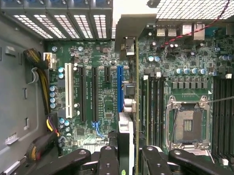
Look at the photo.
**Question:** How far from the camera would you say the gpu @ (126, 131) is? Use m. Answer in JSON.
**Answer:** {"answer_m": 0.122}

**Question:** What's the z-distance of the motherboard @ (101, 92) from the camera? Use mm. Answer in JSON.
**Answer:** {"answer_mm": 255}

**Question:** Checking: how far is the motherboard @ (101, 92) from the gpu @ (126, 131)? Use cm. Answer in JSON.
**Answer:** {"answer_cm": 13.9}

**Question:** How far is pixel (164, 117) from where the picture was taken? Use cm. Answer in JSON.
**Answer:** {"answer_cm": 26.0}

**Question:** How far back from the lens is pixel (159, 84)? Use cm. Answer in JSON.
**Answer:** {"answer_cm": 25.6}

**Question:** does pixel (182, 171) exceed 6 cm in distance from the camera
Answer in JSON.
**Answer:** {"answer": true}

